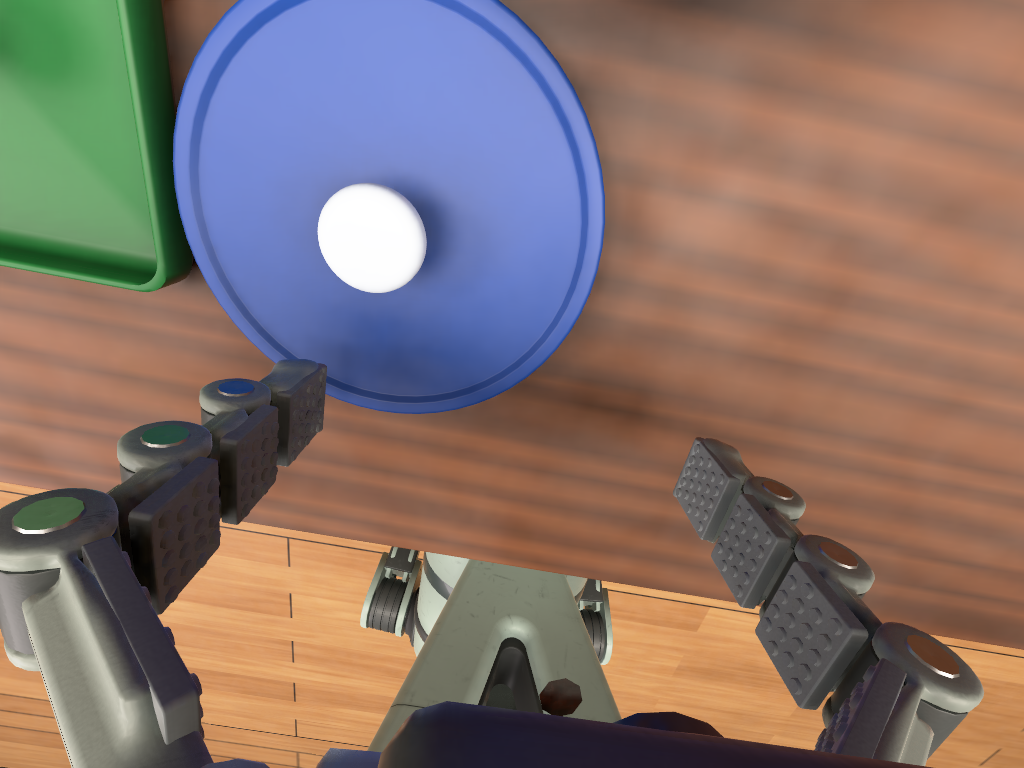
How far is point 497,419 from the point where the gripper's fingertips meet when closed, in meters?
0.040

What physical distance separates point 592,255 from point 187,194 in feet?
0.398

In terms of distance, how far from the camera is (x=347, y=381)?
16.5 centimetres

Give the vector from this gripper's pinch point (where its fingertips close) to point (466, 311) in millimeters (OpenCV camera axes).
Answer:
(-14, -39, 3)

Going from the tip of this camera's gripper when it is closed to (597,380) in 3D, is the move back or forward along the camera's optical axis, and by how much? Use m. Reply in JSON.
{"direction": "forward", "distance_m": 0.030}

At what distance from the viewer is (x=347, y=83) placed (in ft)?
0.410

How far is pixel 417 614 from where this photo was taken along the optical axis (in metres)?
0.764

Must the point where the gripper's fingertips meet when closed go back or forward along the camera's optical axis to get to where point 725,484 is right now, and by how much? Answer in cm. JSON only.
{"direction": "back", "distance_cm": 2.0}

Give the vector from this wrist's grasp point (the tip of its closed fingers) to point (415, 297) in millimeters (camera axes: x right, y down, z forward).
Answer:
(-31, -43, 2)

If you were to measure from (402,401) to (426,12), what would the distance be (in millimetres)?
113

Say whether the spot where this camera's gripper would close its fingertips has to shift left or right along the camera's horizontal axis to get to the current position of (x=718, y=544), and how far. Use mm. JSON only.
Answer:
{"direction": "right", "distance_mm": 56}

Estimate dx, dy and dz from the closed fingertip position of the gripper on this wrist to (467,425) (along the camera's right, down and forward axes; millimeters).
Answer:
(-18, 2, 42)

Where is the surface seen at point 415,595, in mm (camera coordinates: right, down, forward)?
(-172, 377, 830)

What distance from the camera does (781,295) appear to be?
16.2cm

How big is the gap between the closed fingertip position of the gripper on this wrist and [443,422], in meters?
0.050

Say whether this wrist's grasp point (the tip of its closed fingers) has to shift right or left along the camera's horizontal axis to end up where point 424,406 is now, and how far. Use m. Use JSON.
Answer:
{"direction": "left", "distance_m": 0.031}

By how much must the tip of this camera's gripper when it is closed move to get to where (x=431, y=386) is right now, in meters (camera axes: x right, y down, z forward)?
(-0.028, -0.014, 0.016)

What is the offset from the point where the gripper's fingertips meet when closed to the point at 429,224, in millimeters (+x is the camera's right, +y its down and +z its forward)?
(-24, -63, -9)

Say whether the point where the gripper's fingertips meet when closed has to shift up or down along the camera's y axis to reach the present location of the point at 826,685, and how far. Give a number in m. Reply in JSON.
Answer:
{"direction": "down", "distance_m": 0.042}
